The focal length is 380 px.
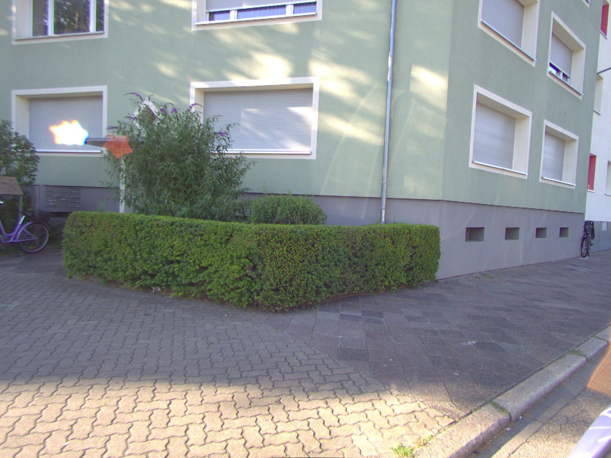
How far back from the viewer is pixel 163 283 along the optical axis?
5287 millimetres

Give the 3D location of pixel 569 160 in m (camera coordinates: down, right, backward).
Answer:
(-2.22, 8.95, -12.72)

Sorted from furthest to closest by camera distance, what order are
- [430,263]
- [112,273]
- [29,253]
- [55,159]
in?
[55,159]
[29,253]
[430,263]
[112,273]

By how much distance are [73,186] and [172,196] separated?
5502mm

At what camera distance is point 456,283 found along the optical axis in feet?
24.5

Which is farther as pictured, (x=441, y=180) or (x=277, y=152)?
(x=277, y=152)

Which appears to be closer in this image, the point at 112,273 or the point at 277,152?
the point at 112,273

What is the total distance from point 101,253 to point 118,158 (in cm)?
152

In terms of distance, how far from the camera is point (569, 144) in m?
12.7

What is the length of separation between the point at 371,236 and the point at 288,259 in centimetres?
168

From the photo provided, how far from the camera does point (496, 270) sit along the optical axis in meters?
9.13

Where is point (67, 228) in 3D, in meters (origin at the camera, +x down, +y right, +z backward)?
(-0.01, -3.59, -5.76)

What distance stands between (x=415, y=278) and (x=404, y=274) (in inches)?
18.8

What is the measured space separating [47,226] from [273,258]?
6.06m

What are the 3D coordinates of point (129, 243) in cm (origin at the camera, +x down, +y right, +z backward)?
(20, -248, -539)

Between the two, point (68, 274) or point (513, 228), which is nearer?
point (68, 274)

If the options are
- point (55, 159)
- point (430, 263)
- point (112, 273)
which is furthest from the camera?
point (55, 159)

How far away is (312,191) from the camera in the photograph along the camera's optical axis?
22.6 ft

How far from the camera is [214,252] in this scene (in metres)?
4.93

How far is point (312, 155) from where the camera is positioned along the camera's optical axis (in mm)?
8270

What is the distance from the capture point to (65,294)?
5.14 m

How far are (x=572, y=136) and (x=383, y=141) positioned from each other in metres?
8.87

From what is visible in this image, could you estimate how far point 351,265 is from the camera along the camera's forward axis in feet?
18.9
